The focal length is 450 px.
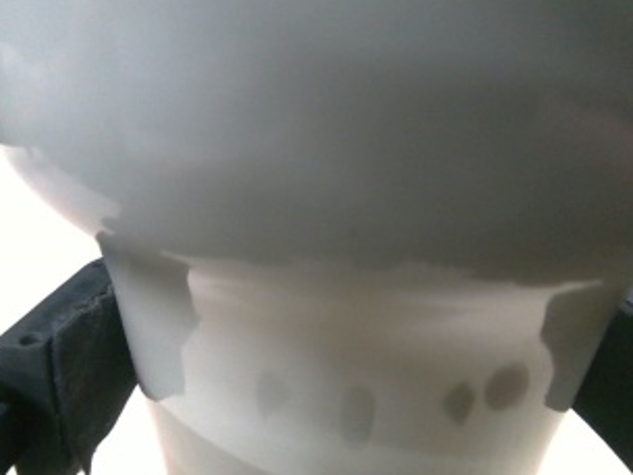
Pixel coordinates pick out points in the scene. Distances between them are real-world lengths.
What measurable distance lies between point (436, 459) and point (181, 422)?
0.127 ft

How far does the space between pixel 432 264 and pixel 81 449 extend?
0.203 ft

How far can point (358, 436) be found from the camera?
0.201ft

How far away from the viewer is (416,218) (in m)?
0.044

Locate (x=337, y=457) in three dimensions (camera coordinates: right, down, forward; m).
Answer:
(0.003, 0.031, 0.063)

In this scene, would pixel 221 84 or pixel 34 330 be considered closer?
pixel 221 84

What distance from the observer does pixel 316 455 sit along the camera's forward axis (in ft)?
0.207

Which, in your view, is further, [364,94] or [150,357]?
[150,357]

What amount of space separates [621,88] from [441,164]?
17 mm

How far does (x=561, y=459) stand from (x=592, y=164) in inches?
8.05

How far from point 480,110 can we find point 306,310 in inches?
1.07

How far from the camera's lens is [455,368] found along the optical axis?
0.057 metres

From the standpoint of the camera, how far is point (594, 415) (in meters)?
0.080

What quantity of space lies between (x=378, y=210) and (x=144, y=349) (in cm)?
4.4

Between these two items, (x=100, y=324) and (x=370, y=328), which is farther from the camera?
(x=100, y=324)

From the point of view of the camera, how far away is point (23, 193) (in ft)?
1.318

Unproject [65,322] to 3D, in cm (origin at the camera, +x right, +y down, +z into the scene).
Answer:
(-3.8, 1.3, 6.6)

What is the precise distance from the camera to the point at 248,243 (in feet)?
0.152

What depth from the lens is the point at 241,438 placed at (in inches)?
2.56

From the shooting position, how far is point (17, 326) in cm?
6.6

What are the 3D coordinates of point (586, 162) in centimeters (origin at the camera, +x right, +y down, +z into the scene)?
(2.5, -0.7, 4.3)
